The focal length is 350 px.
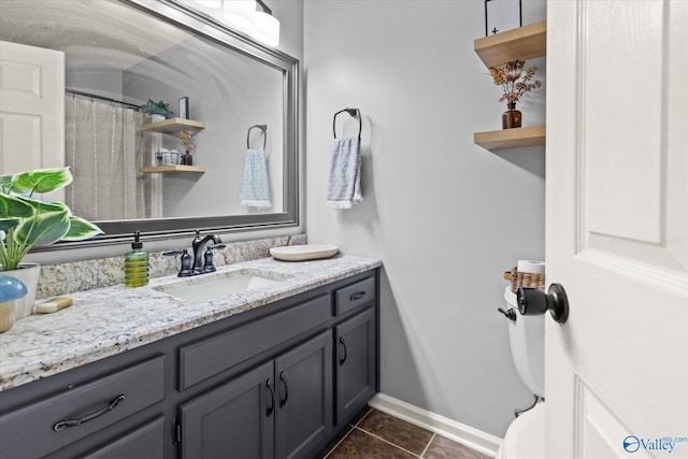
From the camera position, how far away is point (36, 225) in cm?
96

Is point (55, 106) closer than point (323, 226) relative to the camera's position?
Yes

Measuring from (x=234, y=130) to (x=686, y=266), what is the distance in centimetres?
194

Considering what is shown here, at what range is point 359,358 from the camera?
1.84 m

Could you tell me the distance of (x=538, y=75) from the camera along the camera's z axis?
1474mm

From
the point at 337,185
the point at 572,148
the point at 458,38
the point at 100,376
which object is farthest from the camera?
the point at 337,185

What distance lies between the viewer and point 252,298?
1200 millimetres

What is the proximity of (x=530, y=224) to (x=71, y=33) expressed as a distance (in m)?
1.99

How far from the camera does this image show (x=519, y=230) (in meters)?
1.57

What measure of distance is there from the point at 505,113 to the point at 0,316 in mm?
1776

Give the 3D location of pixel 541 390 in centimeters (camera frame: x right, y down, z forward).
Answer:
(75, 62, 132)

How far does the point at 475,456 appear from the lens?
64.9 inches

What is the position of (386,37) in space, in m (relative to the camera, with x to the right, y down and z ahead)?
(0.24, -1.07, 1.93)

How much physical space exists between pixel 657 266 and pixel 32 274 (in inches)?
54.9

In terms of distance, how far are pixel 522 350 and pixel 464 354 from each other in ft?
1.43

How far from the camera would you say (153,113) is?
1.55 meters

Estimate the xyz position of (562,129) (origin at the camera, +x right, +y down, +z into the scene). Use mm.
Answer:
(376, -172, 597)

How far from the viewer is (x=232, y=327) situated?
115 cm

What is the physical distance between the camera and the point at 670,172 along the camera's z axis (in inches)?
14.5

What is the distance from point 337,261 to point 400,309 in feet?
1.45

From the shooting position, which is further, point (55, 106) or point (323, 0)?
point (323, 0)

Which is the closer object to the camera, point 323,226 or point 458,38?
point 458,38

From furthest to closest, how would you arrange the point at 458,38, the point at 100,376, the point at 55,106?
the point at 458,38 > the point at 55,106 > the point at 100,376
